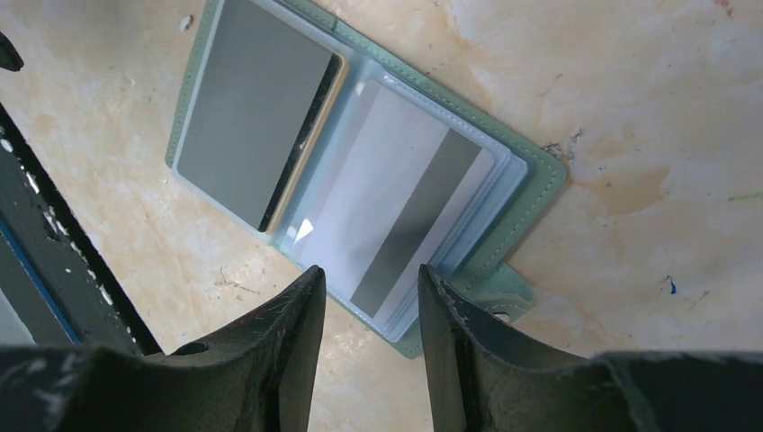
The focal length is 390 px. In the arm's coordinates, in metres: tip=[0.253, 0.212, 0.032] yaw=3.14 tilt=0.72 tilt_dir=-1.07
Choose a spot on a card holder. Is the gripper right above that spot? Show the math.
Card holder: at (360, 172)
Going straight down, the gripper lands at: (381, 263)
Gap right in the image: about -0.009 m
Gap up in the image: about 0.036 m
Image right, in the arm's axes = (cos(yaw), sin(yaw)) = (cos(3.14), sin(3.14)) = (-1.000, 0.002)
Image up, in the arm's axes = (-sin(yaw), cos(yaw)) = (-0.002, -1.000)
Move = gap right * image right + gap up * image up = -0.009 * (-1.000, 0.002) + 0.036 * (-0.002, -1.000) = (0.009, -0.036) m
Target = tip + move = (0.253, 0.212) + (0.009, -0.036) = (0.262, 0.176) m
Distance to move = sqrt(0.009^2 + (-0.036)^2) = 0.037 m
Lined up (within 0.02 m)? 0.037 >= 0.02, so no
